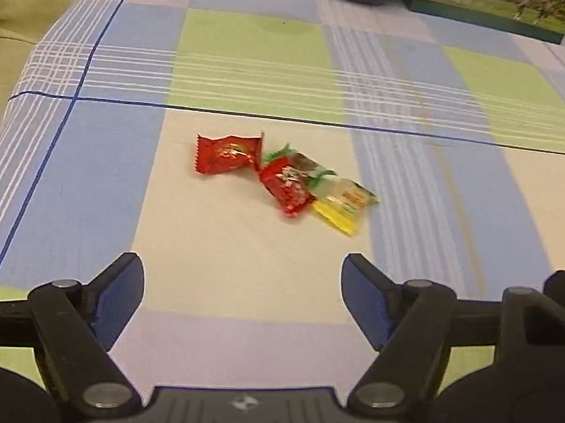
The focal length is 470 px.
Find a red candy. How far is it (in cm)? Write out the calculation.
Pixel: (219, 155)
Endpoints: (196, 154), (260, 154)
Span in the image = 260 − 196 = 64 px
True span ≈ 4.5 cm
Distance = focal length × true span ÷ span in the image = 470 × 4.5 ÷ 64 = 33.0 cm
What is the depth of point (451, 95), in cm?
43.6
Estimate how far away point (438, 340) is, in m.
0.074
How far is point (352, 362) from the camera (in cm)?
22.8
